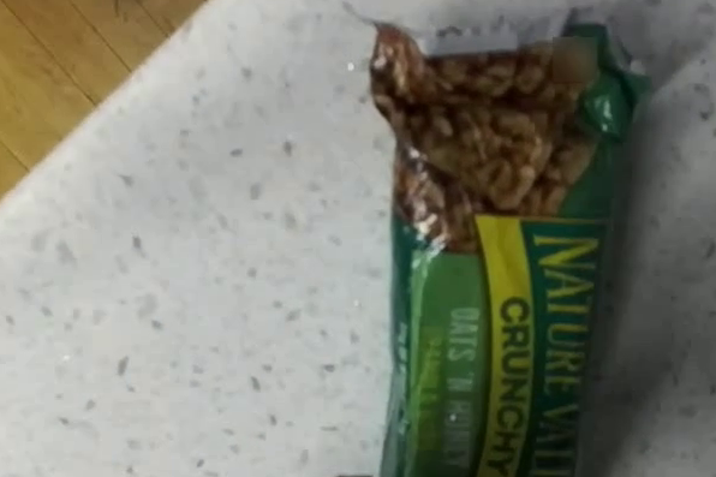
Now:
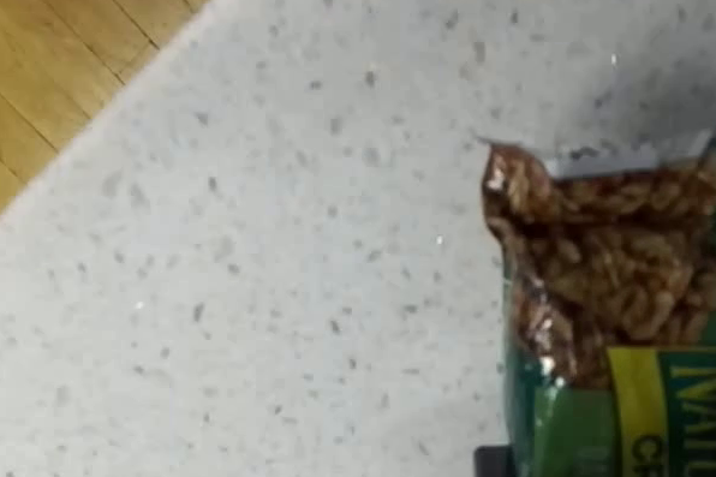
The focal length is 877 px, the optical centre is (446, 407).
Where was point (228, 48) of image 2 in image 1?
[152, 116]
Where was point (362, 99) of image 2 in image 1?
[280, 166]
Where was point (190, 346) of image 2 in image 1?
[114, 399]
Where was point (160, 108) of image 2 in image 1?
[86, 171]
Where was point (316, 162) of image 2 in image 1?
[237, 226]
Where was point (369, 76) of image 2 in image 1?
[286, 145]
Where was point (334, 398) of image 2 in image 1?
[256, 453]
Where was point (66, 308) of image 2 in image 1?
out of view
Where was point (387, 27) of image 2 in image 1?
[304, 100]
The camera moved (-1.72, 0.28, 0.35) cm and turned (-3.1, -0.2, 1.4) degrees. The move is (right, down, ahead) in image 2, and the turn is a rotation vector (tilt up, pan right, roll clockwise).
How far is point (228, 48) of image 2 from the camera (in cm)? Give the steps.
Same point in image 1: (152, 116)
Lens distortion: small
Corrected for the turn = (152, 116) rotated by (3.1, 0.2, -1.4) degrees = (142, 70)
Parallax in x = 142 - 228 = -86 px
Pixels from centre = 142 - 446 = -304 px
Depth = (focal length * move right - pixels from centre * move ahead) / parallax = (877 * (-1.72) - (-304) * 0.35) / (-86) = (-1508.44 - (-106.4)) / (-86) = -1402.04 / (-86) = 16.3 cm
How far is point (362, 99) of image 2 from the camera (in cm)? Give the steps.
Same point in image 1: (280, 166)
Lens distortion: small
Corrected for the turn = (280, 166) rotated by (3.1, 0.2, -1.4) degrees = (274, 119)
Parallax in x = 274 - 362 = -88 px
Pixels from centre = 274 - 446 = -172 px
Depth = (focal length * move right - pixels from centre * move ahead) / parallax = (877 * (-1.72) - (-172) * 0.35) / (-88) = (-1508.44 - (-60.2)) / (-88) = -1448.24 / (-88) = 16.5 cm
